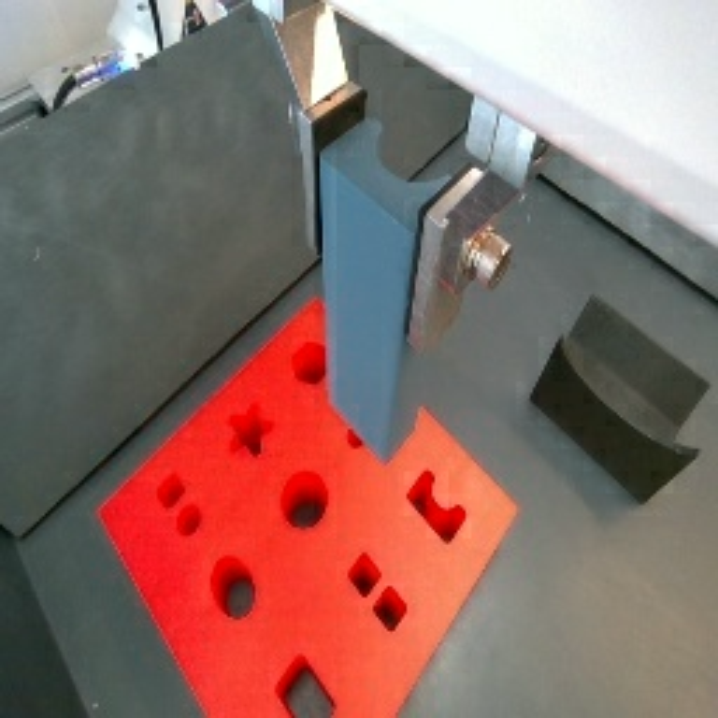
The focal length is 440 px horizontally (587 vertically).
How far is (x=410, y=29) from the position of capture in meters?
0.084

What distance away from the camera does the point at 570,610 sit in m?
0.349

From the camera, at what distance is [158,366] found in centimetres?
41.6

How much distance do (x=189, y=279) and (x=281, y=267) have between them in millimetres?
98

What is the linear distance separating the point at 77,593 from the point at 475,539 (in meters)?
0.317

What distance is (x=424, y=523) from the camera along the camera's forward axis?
0.329 m

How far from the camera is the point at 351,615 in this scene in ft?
0.986

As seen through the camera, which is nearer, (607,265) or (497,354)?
(497,354)

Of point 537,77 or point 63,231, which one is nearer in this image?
point 537,77

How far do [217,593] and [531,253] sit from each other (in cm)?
43.3

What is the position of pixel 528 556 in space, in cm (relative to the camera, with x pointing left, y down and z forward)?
(-15.0, 12.3, 36.7)

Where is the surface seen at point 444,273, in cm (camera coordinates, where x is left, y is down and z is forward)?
(-2.5, -1.8, 11.8)

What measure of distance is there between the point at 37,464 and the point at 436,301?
0.385m

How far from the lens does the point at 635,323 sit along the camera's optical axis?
47.6 cm

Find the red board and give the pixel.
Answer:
[309, 520]

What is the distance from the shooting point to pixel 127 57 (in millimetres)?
567

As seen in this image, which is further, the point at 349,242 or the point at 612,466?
the point at 612,466

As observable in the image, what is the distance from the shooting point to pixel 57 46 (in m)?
0.746
